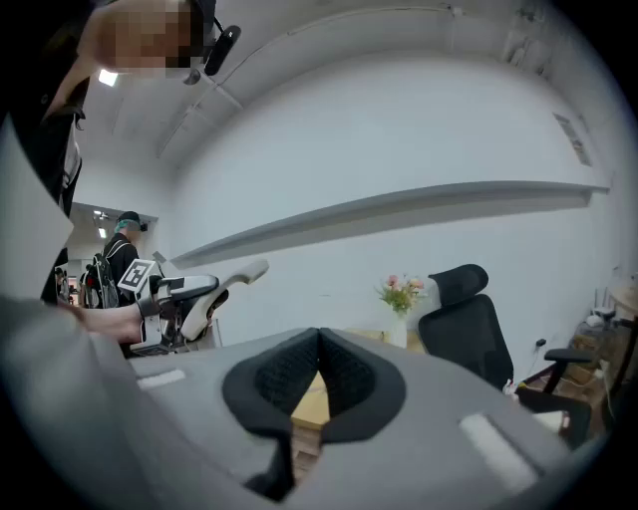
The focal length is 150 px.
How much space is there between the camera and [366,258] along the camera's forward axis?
0.908 meters

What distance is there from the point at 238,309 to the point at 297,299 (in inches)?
26.55

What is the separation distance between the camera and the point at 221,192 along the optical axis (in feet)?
4.138

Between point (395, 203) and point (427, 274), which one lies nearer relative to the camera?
point (427, 274)

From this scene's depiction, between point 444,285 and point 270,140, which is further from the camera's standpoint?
point 270,140

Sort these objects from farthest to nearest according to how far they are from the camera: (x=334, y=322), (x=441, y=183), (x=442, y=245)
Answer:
(x=334, y=322) → (x=442, y=245) → (x=441, y=183)

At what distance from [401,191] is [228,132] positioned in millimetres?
2052

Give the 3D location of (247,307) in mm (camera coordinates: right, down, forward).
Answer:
(-647, 483, 1237)

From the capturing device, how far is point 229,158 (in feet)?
4.215

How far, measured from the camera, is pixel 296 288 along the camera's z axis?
1067 mm

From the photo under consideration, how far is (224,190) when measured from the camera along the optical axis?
4.084 feet

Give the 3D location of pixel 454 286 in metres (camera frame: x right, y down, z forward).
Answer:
(0.621, 0.152, 0.553)

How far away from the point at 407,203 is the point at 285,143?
996 mm

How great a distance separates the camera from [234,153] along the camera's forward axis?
1.262 metres

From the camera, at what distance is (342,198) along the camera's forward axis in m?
0.810

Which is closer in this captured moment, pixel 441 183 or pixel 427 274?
pixel 441 183

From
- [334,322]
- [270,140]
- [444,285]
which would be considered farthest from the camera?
[270,140]

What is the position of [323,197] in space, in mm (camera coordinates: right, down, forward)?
(22, -329, 853)

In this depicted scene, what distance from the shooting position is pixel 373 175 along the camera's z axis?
75.6cm

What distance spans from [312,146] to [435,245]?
3.345ft

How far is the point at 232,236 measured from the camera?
3.802ft

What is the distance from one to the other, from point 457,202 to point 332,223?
2.717ft

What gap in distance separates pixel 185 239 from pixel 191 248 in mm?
248
